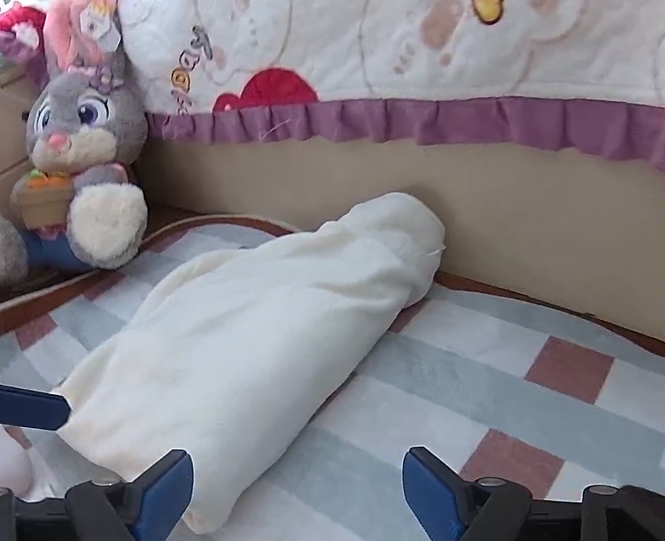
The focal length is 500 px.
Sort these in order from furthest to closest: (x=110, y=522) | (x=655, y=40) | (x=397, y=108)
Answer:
(x=397, y=108) > (x=655, y=40) > (x=110, y=522)

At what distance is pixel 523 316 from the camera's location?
461 mm

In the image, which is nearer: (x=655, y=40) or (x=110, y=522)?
(x=110, y=522)

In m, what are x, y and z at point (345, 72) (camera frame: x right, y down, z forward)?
(0.015, -0.205, 0.493)

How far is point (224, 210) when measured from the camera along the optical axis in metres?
0.807

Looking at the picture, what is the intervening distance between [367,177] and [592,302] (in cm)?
28.0

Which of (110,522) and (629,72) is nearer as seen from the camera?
(110,522)

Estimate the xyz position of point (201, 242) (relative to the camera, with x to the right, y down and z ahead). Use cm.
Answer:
(-19.8, -4.6, 74.7)

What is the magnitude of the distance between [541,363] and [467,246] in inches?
6.39

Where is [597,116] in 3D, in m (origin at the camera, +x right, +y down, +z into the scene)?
(0.211, -0.129, 0.349)

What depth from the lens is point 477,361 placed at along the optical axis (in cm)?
42.0

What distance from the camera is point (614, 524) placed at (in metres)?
0.073

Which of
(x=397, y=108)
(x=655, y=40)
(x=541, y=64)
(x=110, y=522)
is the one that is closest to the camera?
(x=110, y=522)

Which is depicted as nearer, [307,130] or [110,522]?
[110,522]

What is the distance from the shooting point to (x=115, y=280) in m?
0.715

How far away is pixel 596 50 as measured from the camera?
12.60 inches

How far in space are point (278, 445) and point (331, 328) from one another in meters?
0.110

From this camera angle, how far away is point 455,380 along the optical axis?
409 mm

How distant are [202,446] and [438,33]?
0.391 metres

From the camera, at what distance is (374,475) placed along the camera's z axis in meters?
0.342

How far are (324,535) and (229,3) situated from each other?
577mm

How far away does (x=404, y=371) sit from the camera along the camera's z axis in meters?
0.428

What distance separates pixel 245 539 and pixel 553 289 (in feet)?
1.201
